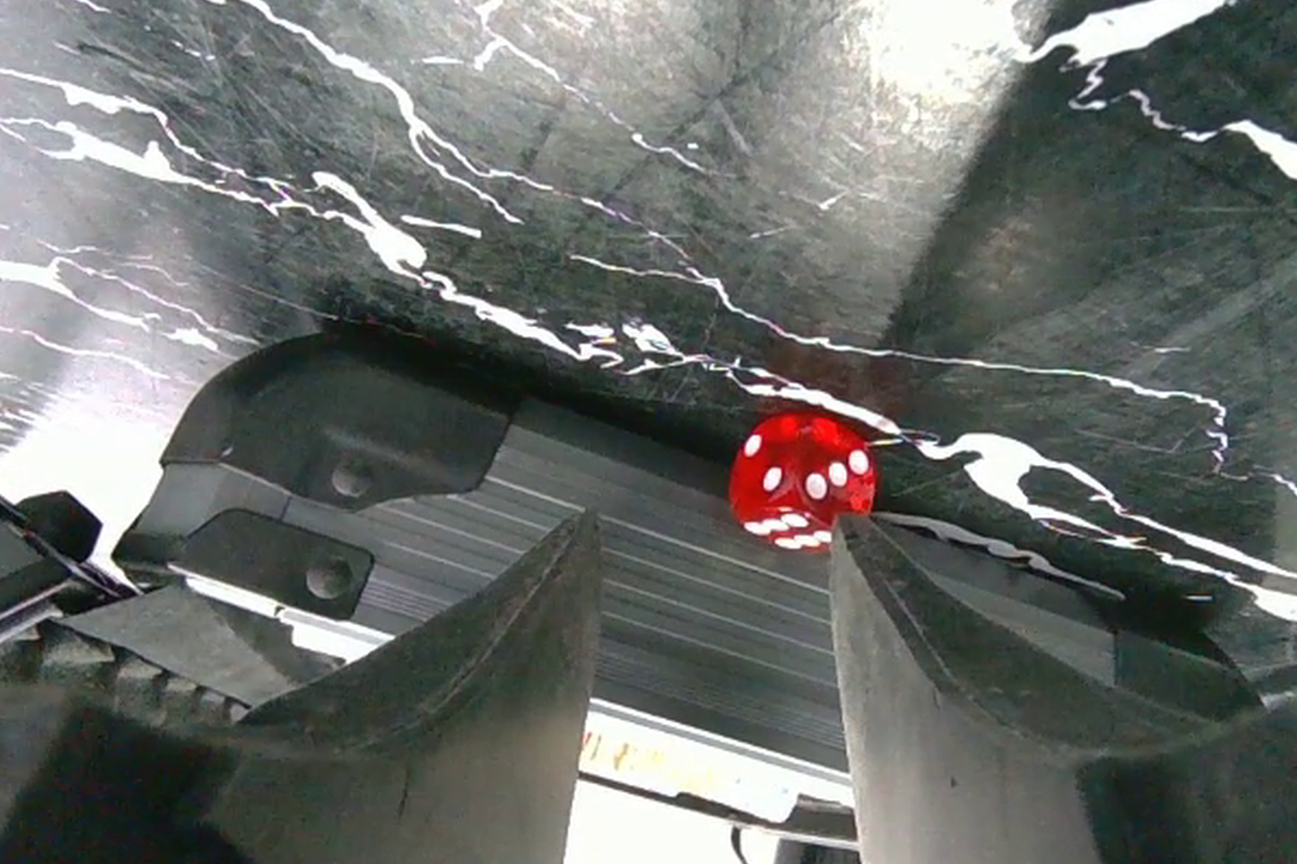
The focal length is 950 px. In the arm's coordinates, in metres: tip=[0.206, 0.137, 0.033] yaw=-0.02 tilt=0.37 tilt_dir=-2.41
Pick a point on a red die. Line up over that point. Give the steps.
Red die: at (804, 475)
Where the gripper would land: (733, 463)
Offset right in the picture ≈ 0.011 m
Offset up in the picture ≈ 0.004 m
Picture right, in the arm's axes = (cos(yaw), sin(yaw)) = (cos(-0.02), sin(-0.02)) = (1.000, -0.020)
Picture up, in the arm's axes = (-sin(yaw), cos(yaw)) = (0.020, 1.000)
Move = offset right × picture right + offset up × picture up = 0.011 × (1.000, -0.020) + 0.004 × (0.020, 1.000) = (0.011, 0.004) m
New position = tip + move = (0.206, 0.137) + (0.011, 0.004) = (0.217, 0.141) m
Distance to move = √(0.011² + 0.004²) = 0.012 m
Lined up already (within 0.02 m)? 0.012 < 0.02, so yes
